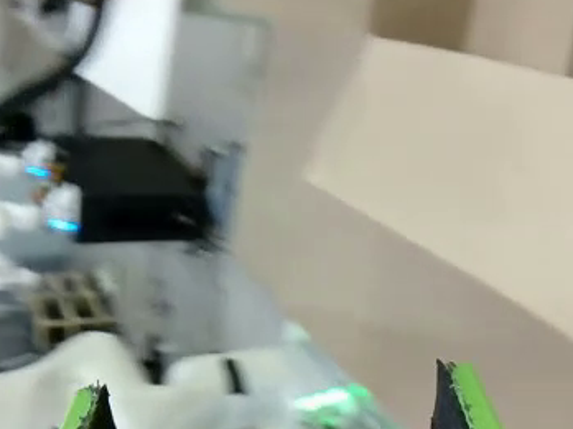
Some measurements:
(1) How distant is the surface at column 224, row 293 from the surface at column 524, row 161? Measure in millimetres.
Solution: 2324 millimetres
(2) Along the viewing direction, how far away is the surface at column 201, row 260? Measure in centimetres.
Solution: 279.2 centimetres
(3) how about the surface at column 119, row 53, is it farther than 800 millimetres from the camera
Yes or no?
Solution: yes
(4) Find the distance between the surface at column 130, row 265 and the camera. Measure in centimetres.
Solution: 374.6 centimetres
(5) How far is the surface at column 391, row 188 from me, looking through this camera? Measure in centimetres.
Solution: 42.7 centimetres
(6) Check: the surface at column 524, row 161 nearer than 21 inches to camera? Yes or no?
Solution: yes
